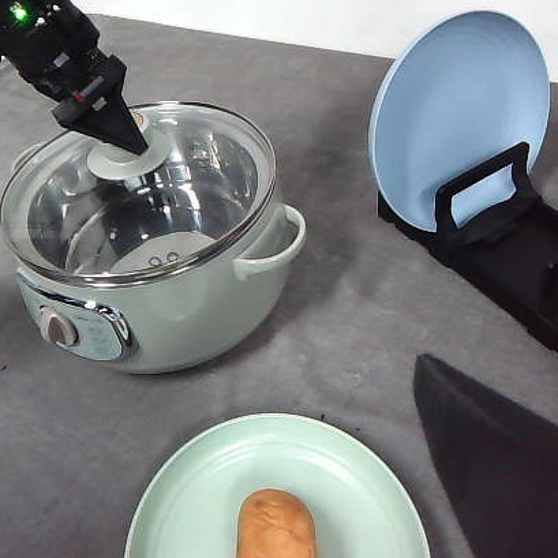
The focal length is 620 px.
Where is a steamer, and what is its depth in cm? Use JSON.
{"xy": [160, 299], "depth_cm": 46.1}
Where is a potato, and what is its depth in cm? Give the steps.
Location: (276, 528)
Endpoints: (238, 523), (314, 523)
Span in the image = 314 − 238 = 76 px
Physical span ≈ 5.0 cm
Distance from the camera = focal length × physical span / span in the image = 620 × 5.0 / 76 = 40.8 cm
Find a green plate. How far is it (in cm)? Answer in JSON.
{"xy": [324, 463], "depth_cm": 46.0}
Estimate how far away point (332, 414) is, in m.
0.498
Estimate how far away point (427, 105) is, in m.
0.564
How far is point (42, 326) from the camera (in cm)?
49.8
